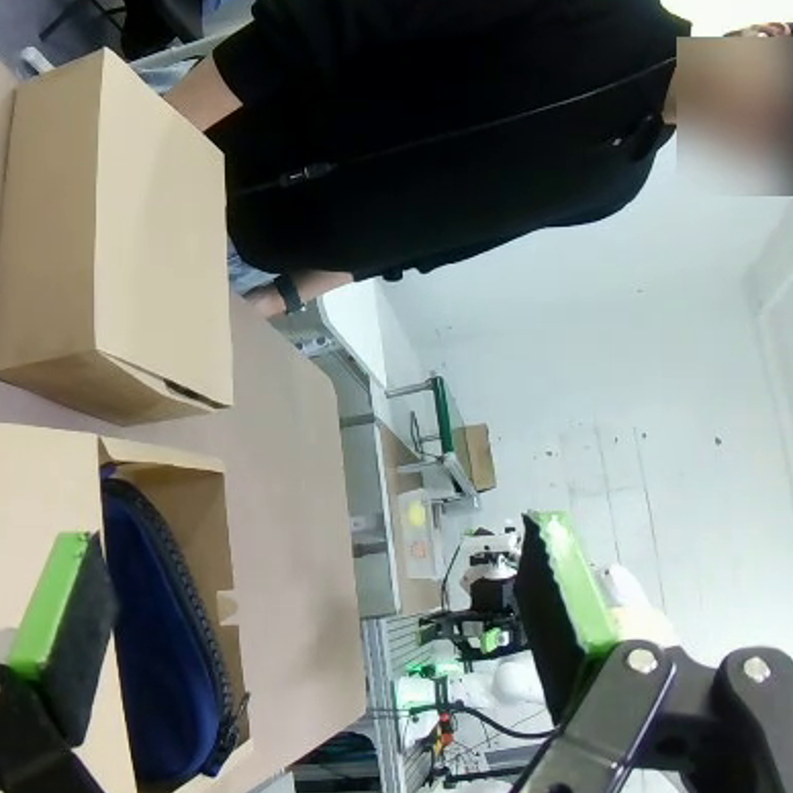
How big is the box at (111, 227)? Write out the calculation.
Real size ≈ 27.8 cm
Edge pixels: (111, 54), (111, 420)
Size in pixels = 420 - 54 = 366 px
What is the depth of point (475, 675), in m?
2.025
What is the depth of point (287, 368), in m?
1.082
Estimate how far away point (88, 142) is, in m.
0.476
